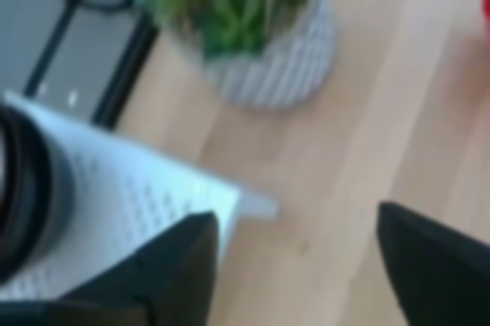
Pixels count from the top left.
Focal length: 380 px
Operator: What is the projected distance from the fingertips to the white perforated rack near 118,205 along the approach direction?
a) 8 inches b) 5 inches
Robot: b) 5 inches
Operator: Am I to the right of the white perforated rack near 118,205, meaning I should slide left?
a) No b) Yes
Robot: b) Yes
